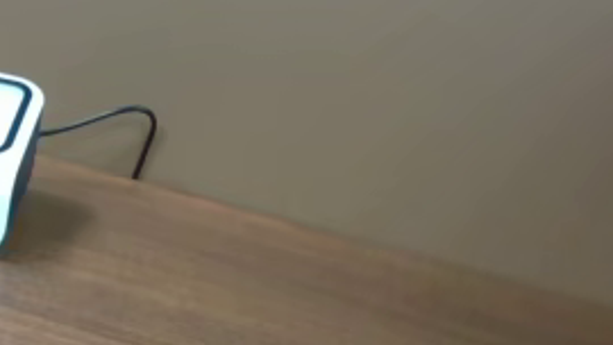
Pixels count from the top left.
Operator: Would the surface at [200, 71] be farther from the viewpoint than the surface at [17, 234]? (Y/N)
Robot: Y
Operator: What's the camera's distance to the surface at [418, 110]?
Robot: 592 millimeters
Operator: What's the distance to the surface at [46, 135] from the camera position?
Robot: 611 millimeters
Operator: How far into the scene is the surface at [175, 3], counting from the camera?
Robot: 570 millimeters
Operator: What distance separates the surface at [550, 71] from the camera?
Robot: 578 millimeters
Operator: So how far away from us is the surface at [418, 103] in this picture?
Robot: 590 millimeters
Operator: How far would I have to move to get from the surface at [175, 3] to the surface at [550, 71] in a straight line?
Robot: 284 millimeters
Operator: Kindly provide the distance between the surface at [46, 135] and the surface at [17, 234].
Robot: 149 millimeters
